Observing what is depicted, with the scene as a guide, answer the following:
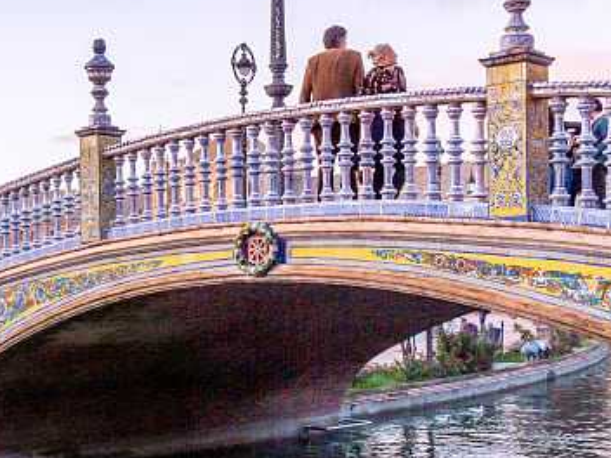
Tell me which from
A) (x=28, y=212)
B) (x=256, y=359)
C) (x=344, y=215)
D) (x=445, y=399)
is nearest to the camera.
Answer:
(x=344, y=215)

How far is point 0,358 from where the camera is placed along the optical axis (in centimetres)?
1370

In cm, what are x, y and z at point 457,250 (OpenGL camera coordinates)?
(101, -14, -938)

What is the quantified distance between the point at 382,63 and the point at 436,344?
618 inches

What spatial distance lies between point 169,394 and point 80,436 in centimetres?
129

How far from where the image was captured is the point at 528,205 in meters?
8.88

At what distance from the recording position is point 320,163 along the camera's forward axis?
412 inches

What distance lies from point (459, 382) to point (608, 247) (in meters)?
15.8

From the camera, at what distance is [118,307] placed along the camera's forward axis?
1270 cm

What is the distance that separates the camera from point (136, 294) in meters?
12.0

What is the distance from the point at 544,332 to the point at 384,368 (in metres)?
10.4

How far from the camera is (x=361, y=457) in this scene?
17680 mm

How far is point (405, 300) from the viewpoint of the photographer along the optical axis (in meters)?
15.1

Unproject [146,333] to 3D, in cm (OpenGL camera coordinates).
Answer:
(-166, -111, -1432)

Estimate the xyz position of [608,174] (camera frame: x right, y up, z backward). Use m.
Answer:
(1.81, 0.33, -8.52)

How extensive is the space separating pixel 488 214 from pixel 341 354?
922 cm

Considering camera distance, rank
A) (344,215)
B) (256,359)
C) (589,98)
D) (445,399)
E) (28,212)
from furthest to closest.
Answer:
1. (445,399)
2. (256,359)
3. (28,212)
4. (344,215)
5. (589,98)

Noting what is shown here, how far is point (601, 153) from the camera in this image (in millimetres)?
8916

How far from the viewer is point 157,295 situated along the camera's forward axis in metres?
12.4

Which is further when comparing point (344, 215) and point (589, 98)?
point (344, 215)

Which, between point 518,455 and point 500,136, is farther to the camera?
point 518,455

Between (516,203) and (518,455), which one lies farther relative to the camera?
(518,455)

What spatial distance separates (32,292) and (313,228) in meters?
3.85
